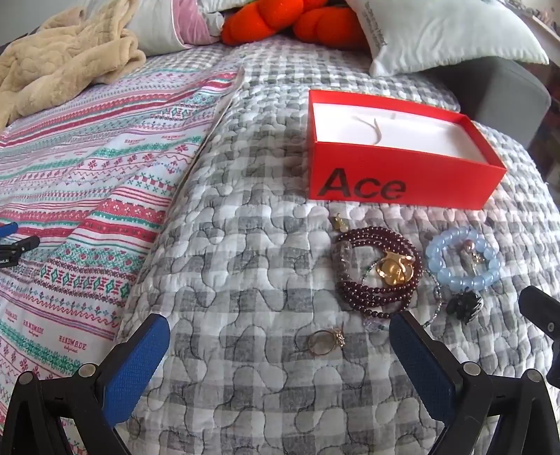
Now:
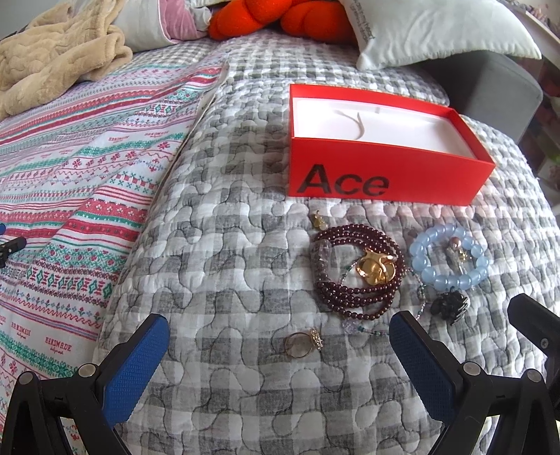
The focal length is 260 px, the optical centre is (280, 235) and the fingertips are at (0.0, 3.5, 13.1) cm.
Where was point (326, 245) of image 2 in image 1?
[347, 246]
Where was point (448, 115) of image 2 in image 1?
[460, 121]
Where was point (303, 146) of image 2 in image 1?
[324, 150]
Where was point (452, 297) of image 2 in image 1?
[467, 297]
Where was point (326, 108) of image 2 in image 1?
[344, 114]
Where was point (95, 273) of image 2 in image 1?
[112, 273]
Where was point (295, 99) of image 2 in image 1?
[314, 105]
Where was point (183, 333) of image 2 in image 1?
[206, 331]
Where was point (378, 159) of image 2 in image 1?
[395, 164]
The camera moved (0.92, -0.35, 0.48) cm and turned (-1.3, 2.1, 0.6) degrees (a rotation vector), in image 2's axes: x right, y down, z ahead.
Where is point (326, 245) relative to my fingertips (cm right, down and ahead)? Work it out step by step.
In image 1: (347, 246)
Lens distortion: too large to triangulate
Estimated depth ≈ 17.5 cm
Right of the camera = (x - centre x) × depth / focal length = (326 - 280) × 17.5 / 260 = 3.1 cm
Down from the camera = (y - centre y) × depth / focal length = (245 - 235) × 17.5 / 260 = 0.7 cm
Offset = (right, down, depth) - fingertips = (3.1, 0.7, 17.5) - (0.0, 3.5, 13.1) = (3.1, -2.8, 4.4) cm
Is that point where the fingertips would close? no
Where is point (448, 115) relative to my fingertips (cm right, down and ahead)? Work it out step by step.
In image 1: (460, 121)
Lens distortion: too large to triangulate
Estimated depth ≈ 21.6 cm
Right of the camera ≈ 18.2 cm
Down from the camera ≈ -13.1 cm
Offset = (right, down, depth) - fingertips = (18.2, -13.1, 21.6) - (0.0, 3.5, 13.1) = (18.2, -16.6, 8.5) cm
Is that point where the fingertips would close? no
